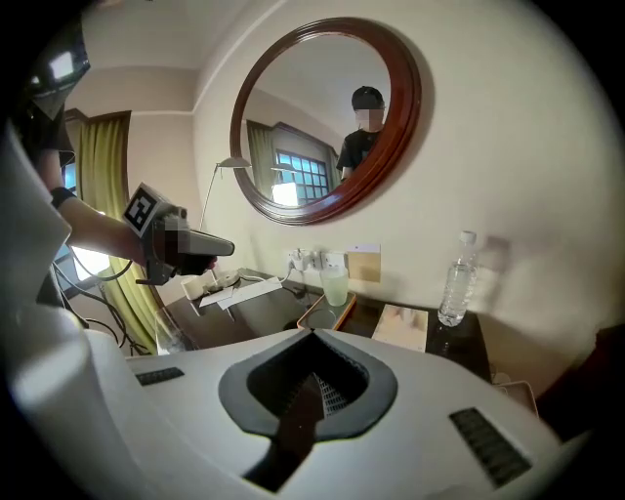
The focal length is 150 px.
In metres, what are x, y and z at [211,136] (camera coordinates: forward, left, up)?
(0.736, 0.724, 0.818)

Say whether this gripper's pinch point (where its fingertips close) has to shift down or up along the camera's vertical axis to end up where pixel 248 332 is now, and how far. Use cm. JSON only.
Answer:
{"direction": "down", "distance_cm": 17.4}

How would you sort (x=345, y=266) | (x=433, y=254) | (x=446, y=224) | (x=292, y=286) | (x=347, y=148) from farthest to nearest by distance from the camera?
(x=292, y=286), (x=345, y=266), (x=347, y=148), (x=433, y=254), (x=446, y=224)

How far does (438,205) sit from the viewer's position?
0.876ft

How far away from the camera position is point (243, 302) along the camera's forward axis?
1.717 ft

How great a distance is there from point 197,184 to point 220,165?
3.378 feet

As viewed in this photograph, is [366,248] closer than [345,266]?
Yes

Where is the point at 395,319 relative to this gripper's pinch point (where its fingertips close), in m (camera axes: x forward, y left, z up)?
(0.208, -0.201, -0.109)

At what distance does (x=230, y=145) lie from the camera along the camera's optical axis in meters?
0.577

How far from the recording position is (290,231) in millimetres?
566

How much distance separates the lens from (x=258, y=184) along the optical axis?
0.590 meters

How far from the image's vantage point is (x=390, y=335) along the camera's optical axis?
27.8 centimetres

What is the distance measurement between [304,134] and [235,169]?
41.9 centimetres

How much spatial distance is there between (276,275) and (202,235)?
56.5 cm

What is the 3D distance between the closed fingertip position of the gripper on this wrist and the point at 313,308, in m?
0.325

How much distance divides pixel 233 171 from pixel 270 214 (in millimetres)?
350

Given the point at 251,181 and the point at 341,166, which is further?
the point at 251,181

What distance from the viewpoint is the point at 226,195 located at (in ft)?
2.612

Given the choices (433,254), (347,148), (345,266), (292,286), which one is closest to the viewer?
(433,254)

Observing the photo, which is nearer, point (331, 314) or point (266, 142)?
point (331, 314)

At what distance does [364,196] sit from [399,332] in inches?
13.08

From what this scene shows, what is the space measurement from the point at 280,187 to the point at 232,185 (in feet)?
1.335

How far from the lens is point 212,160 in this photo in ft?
2.608

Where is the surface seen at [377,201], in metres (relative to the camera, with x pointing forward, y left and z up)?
(0.350, -0.160, 0.133)

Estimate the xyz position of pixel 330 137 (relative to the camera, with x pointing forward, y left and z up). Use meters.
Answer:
(0.348, -0.043, 0.326)

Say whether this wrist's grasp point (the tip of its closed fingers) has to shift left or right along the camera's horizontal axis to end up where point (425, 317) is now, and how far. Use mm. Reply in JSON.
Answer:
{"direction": "right", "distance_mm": 274}

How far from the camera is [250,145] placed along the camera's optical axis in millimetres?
554
